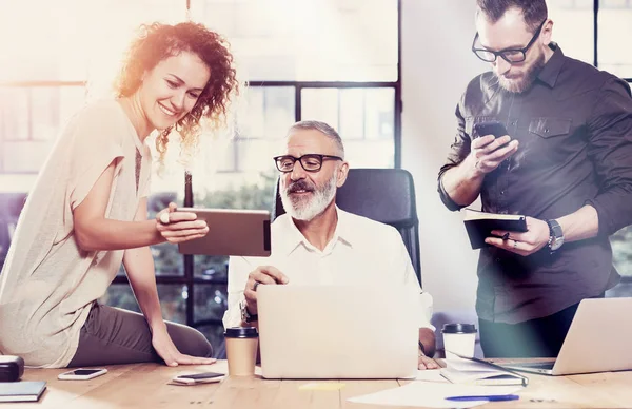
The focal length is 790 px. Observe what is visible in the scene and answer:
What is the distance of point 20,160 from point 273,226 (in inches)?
108

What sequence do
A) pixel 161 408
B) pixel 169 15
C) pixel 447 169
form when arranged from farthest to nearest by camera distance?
1. pixel 169 15
2. pixel 447 169
3. pixel 161 408

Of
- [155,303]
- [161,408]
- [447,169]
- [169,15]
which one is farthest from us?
[169,15]

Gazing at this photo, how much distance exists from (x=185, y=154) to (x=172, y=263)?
2.26m

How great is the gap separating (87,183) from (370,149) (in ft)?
8.94

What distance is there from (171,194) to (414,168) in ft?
4.78

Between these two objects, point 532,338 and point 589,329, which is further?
point 532,338

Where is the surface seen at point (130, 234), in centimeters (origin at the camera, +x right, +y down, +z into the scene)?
(-46, 7, 194)

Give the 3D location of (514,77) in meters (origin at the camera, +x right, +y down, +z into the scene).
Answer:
(0.64, -0.41, 2.54)

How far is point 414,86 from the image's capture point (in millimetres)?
4445

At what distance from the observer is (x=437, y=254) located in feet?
14.4

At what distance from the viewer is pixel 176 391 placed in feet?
5.29

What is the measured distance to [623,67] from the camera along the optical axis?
4.55 meters

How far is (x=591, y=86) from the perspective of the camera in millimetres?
2510

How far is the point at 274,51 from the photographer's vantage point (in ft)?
15.3

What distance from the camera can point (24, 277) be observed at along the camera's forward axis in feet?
6.80

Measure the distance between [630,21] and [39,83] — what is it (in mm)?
3493

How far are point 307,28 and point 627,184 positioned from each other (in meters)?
2.66

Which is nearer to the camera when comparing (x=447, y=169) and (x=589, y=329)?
(x=589, y=329)

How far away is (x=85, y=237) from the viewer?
2016 millimetres

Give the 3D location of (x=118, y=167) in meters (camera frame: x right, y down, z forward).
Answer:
(-0.53, -0.10, 2.12)

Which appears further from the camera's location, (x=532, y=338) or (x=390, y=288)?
(x=532, y=338)

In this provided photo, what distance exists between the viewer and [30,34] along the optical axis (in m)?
4.73
